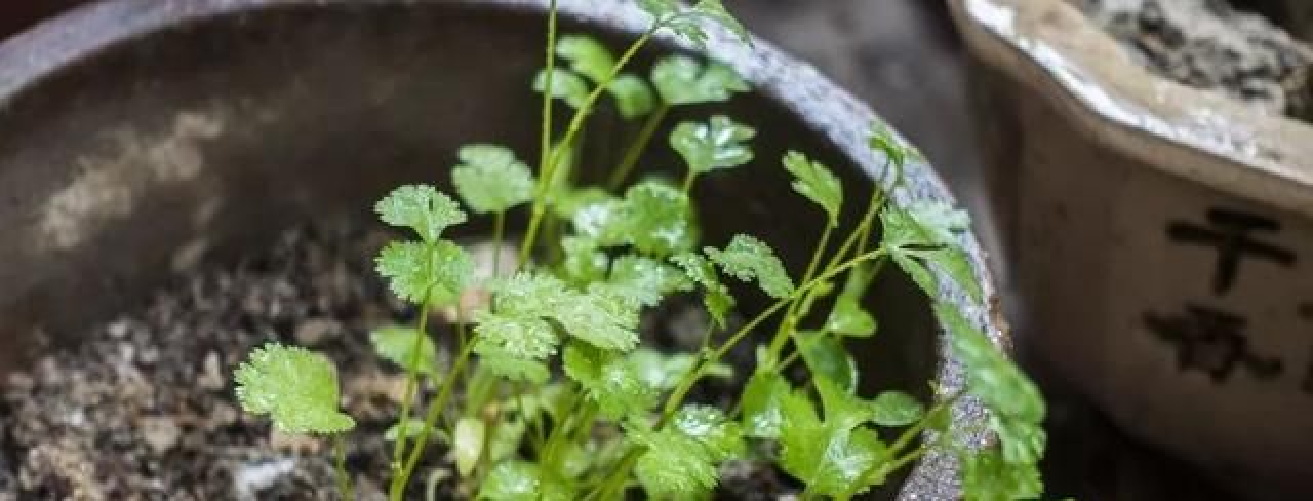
Camera-to-pixel (288, 124) range?
1: 50 centimeters 2: 32 centimeters 3: 78 centimeters
=> 1
Estimate the distance between the camera and the green leaf at (571, 309).
1: 40 centimeters 2: 24 centimeters
=> 1
Depth to the thin green stem at (569, 142), please.
1: 44 centimeters 2: 24 centimeters
=> 1
Guess how far pixel (1231, 280) is from the lens.
1: 49 centimeters 2: 93 centimeters 3: 25 centimeters
=> 1
